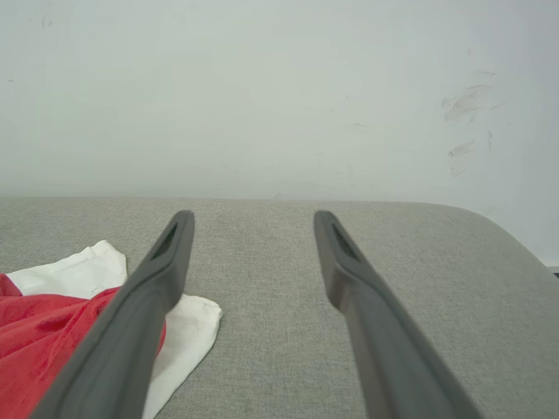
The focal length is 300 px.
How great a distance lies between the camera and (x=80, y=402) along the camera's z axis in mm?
51

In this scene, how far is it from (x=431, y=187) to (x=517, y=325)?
1.357 feet

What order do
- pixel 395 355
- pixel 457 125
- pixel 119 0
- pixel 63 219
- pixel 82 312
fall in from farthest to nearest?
pixel 457 125 → pixel 119 0 → pixel 63 219 → pixel 82 312 → pixel 395 355

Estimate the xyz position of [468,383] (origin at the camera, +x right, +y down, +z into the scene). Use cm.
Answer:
(14.5, 13.5, 24.4)

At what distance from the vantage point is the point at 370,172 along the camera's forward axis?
64.0cm

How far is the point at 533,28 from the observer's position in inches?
20.28

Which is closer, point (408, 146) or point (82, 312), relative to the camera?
point (82, 312)

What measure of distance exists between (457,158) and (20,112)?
0.88m

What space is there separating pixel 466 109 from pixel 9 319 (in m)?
0.72

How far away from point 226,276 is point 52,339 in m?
0.16

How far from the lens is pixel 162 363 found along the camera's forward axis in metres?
0.23

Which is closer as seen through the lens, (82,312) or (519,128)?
(82,312)

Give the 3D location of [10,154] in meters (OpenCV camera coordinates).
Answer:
(-0.576, -0.119, 0.575)

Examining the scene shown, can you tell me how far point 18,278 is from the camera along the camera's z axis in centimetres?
28.3

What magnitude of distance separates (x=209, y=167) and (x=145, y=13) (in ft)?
0.95

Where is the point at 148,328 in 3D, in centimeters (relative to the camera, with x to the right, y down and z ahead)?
(-3.1, 2.8, 6.9)

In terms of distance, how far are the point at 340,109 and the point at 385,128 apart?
0.320 ft

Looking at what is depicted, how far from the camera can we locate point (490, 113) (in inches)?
23.17

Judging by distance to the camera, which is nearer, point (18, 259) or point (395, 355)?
point (395, 355)

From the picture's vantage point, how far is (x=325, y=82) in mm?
542

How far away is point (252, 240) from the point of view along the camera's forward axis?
367mm

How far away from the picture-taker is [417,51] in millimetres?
525

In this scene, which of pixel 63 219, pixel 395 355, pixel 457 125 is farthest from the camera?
pixel 457 125
